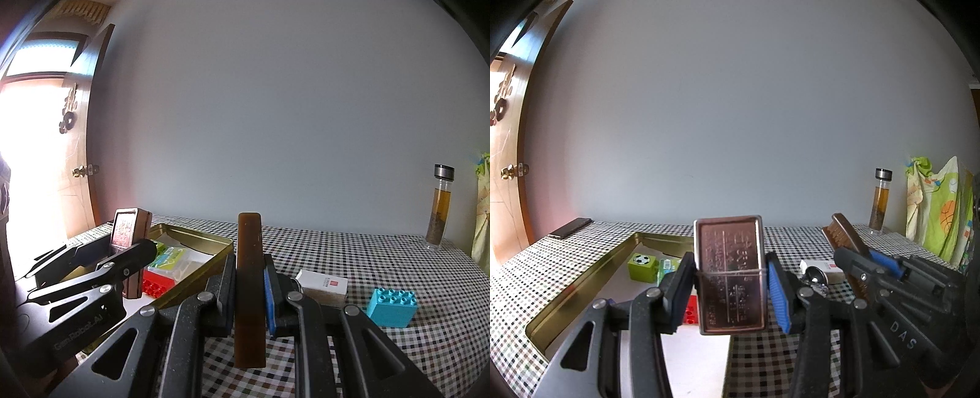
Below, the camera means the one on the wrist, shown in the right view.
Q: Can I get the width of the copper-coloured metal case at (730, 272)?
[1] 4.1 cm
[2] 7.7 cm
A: [1]
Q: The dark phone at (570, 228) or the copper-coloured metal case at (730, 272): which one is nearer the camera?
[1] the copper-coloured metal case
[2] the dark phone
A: [1]
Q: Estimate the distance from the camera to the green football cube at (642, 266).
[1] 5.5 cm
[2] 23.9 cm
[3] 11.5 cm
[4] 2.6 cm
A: [2]
